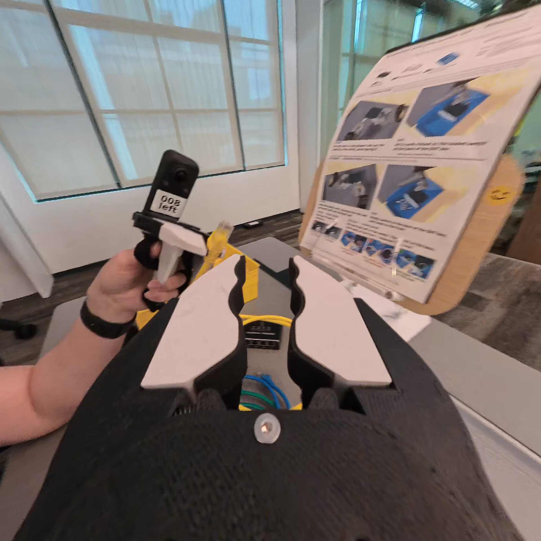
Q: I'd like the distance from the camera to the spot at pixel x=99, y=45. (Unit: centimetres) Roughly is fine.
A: 202
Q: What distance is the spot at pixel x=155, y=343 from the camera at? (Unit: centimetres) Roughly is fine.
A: 7
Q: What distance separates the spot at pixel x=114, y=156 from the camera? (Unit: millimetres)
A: 2353
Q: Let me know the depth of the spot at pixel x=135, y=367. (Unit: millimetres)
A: 67
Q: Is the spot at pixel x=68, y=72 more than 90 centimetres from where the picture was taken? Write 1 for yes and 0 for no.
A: 1
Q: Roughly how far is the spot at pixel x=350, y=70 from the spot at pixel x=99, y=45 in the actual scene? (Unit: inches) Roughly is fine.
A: 132
